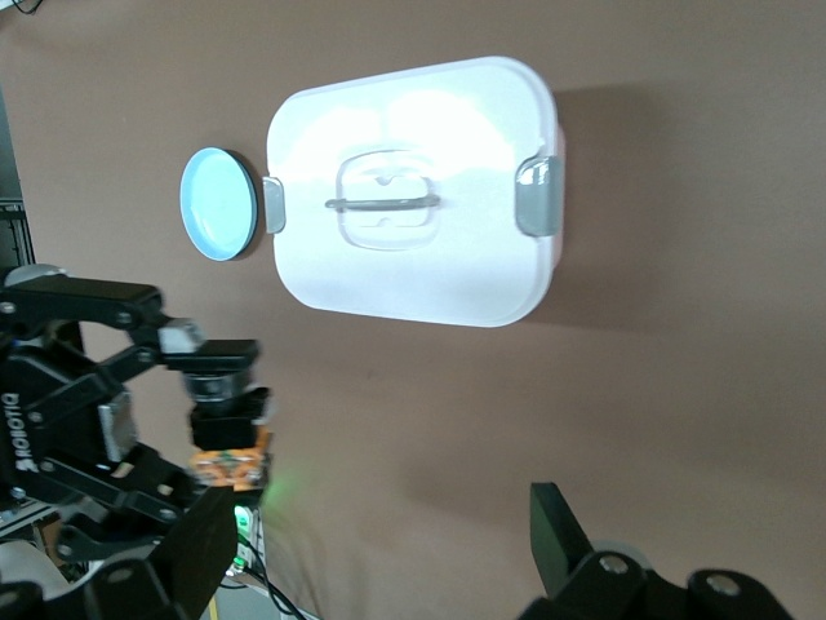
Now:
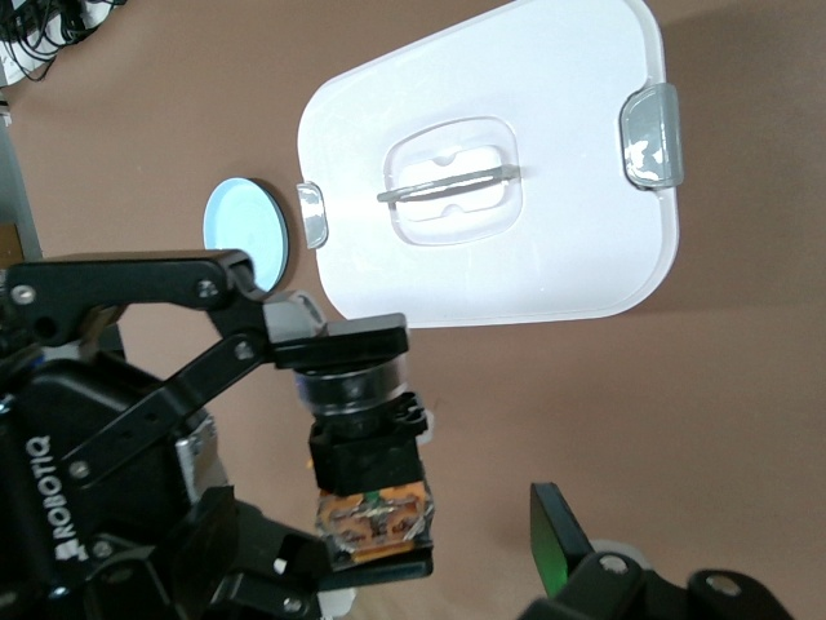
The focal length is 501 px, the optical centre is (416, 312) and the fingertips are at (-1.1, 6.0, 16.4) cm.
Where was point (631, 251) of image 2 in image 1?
[512, 280]
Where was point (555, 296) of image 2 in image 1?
[454, 305]
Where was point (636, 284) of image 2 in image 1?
[513, 307]
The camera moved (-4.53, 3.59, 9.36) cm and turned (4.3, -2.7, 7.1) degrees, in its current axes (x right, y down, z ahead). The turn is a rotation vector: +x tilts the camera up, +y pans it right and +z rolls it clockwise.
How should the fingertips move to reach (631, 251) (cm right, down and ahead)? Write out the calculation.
Match in image 1: (512, 280)
Lens distortion: small
Corrected for the turn = (512, 280) rotated by (-4.3, 2.7, -7.1) degrees = (534, 304)
Shift in x = 534 - 631 = -97 px
Pixels from centre = 534 - 416 = 118 px
Depth = (focal length * move right - pixels from centre * move ahead) / shift = (501 * (-4.53) - 118 * 9.36) / (-97) = (-2269.53 - 1104.48) / (-97) = -3374.01 / (-97) = 34.8 cm
Right of the camera = (x - centre x) * depth / focal length = (631 - 416) * 34.8 / 501 = 14.9 cm
Down from the camera = (y - centre y) * depth / focal length = (251 - 312) * 34.8 / 501 = -4.2 cm
From the fingertips = (right, down, depth) - fingertips = (14.9, -4.2, 34.8) - (-1.1, 6.0, 16.4) = (16.0, -10.2, 18.4) cm
Would closing now pinch that exact spot? no
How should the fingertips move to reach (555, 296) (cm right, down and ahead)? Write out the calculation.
Match in image 1: (454, 305)
Lens distortion: small
Corrected for the turn = (454, 305) rotated by (-4.3, 2.7, -7.1) degrees = (479, 336)
Shift in x = 479 - 555 = -76 px
Pixels from centre = 479 - 416 = 63 px
Depth = (focal length * move right - pixels from centre * move ahead) / shift = (501 * (-4.53) - 63 * 9.36) / (-76) = (-2269.53 - 589.68) / (-76) = -2859.21 / (-76) = 37.6 cm
Right of the camera = (x - centre x) * depth / focal length = (555 - 416) * 37.6 / 501 = 10.4 cm
Down from the camera = (y - centre y) * depth / focal length = (296 - 312) * 37.6 / 501 = -1.2 cm
From the fingertips = (right, down, depth) - fingertips = (10.4, -1.2, 37.6) - (-1.1, 6.0, 16.4) = (11.5, -7.2, 21.2) cm
Would closing now pinch that exact spot? no
